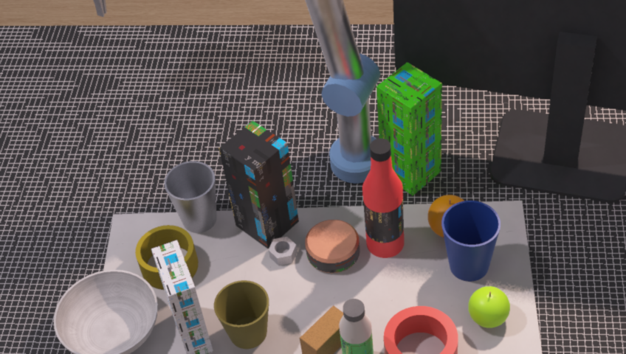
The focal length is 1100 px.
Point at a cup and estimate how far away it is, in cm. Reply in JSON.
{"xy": [470, 231], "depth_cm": 169.2}
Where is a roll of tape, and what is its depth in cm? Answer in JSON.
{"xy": [160, 239], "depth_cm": 175.6}
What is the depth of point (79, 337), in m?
1.665
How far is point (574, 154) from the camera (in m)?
1.781
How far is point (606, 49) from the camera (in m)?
1.630
